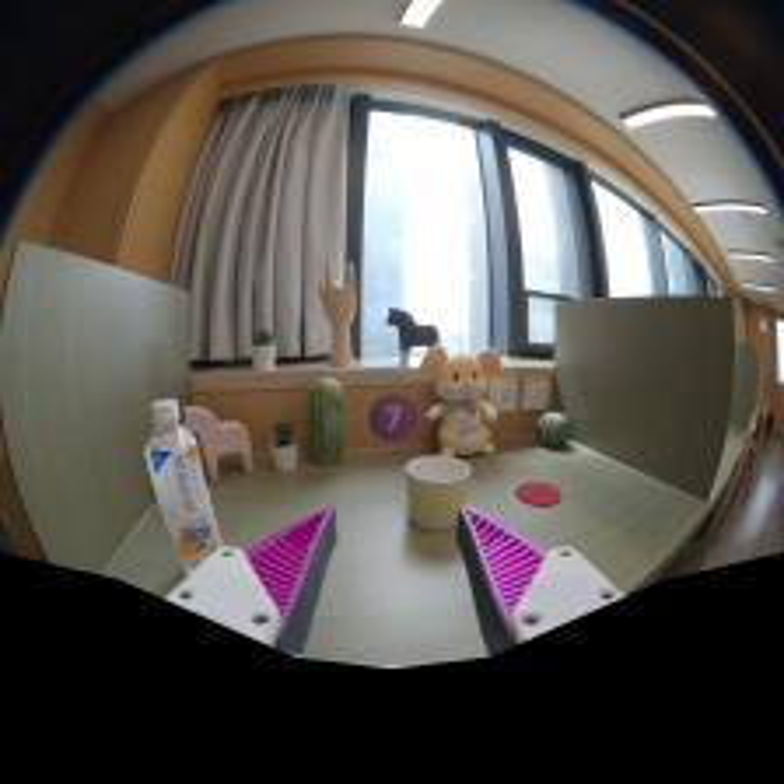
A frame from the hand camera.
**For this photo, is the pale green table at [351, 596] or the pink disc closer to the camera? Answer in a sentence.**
The pale green table sits closer.

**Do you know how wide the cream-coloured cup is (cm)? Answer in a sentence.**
I'd say 7.8 cm.

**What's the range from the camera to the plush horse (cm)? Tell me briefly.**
Roughly 79.4 cm from the viewpoint.

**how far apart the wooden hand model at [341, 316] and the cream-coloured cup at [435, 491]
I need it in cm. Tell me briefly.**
About 53.8 cm apart.

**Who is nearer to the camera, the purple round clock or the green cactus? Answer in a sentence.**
The green cactus is nearer the lens.

